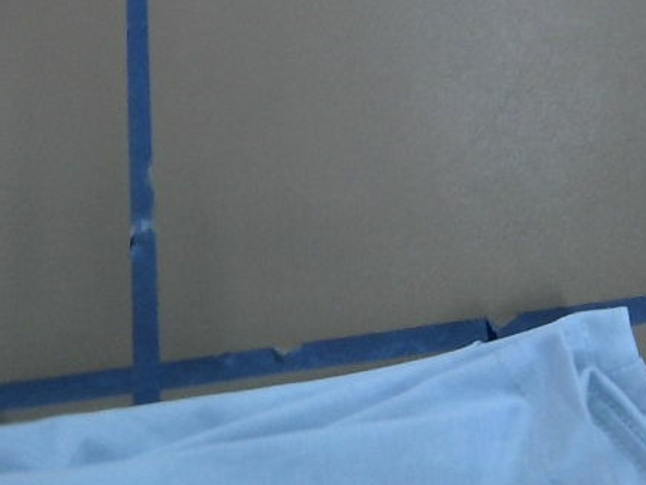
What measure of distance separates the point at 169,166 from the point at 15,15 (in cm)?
11.8

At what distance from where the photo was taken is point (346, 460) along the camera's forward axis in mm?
233

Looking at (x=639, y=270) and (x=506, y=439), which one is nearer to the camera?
(x=506, y=439)

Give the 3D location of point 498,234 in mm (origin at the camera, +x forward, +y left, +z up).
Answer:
(263, -67, 3)

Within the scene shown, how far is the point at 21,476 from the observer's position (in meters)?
0.243

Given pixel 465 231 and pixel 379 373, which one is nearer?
pixel 379 373

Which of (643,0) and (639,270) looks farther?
(643,0)

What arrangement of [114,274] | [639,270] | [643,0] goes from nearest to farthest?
[639,270] → [114,274] → [643,0]

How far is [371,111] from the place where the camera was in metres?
0.288

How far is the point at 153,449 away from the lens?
244 mm

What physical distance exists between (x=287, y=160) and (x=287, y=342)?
0.247 ft

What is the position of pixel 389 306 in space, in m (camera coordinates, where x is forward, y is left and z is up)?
(0.258, -0.025, -0.024)

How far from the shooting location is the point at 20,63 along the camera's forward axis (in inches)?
12.45

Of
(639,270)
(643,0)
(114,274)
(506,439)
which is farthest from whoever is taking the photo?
(643,0)

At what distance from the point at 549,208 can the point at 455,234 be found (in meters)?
0.038

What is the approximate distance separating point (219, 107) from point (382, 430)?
151 millimetres

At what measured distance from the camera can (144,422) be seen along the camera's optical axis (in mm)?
246

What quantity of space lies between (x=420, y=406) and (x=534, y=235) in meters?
0.079

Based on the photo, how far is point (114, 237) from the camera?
0.916 ft

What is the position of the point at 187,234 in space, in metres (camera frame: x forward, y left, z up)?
(0.277, 0.054, 0.003)

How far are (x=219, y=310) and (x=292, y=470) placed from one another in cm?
6.5

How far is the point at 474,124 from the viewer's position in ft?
0.922

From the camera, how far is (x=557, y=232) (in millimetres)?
261
